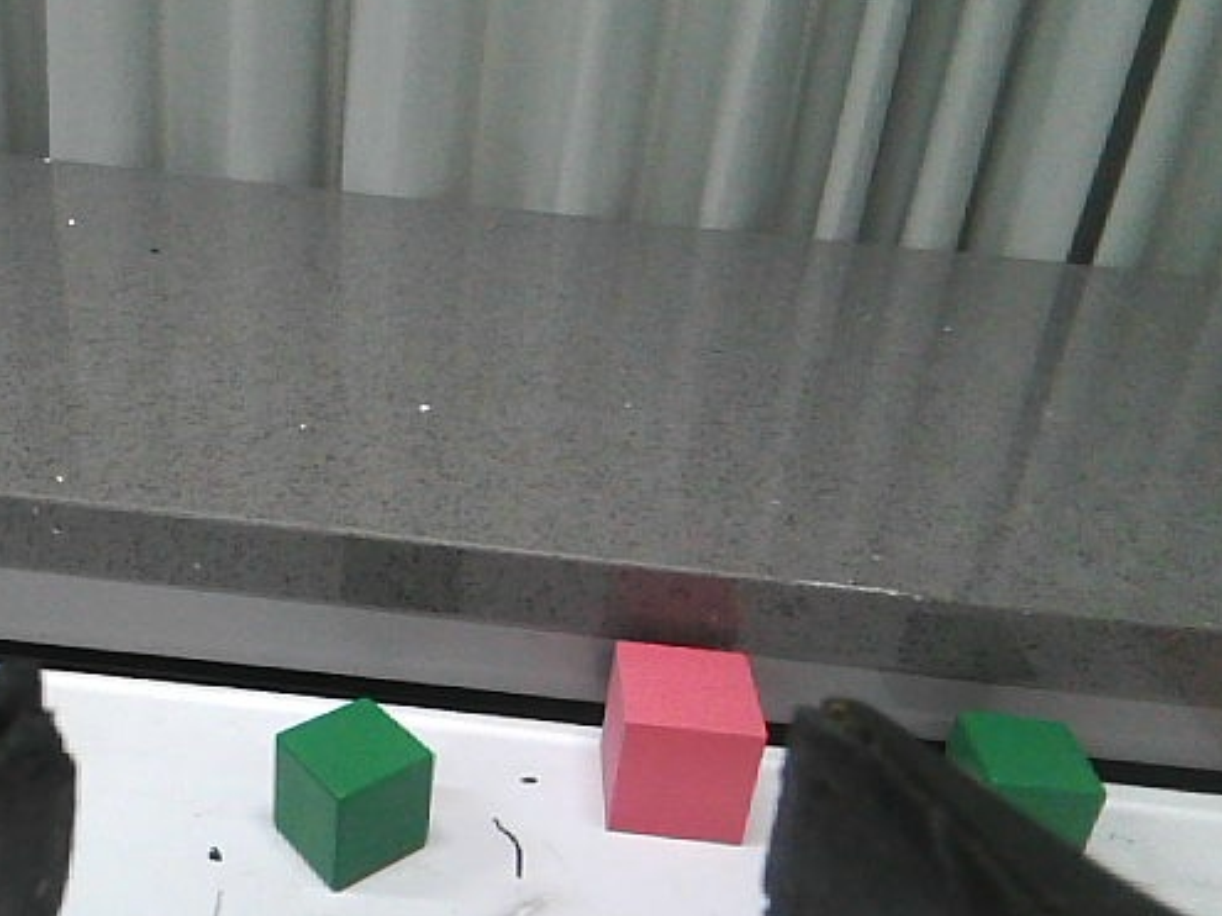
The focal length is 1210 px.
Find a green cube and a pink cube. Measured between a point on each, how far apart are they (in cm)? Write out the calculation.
Green cube: at (354, 776), depth ≈ 47.9 cm
Pink cube: at (682, 717), depth ≈ 51.1 cm
Difference in the image plane ≈ 13.7 cm
Depth difference = 51.1 - 47.9 = 3.2 cm
Straight-line distance = sqrt(difference in the image plane^2 + depth difference^2) = sqrt(13.7^2 + 3.2^2) = 14.1 cm
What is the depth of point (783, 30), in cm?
104.3
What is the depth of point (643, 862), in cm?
51.8
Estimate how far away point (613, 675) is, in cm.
55.5
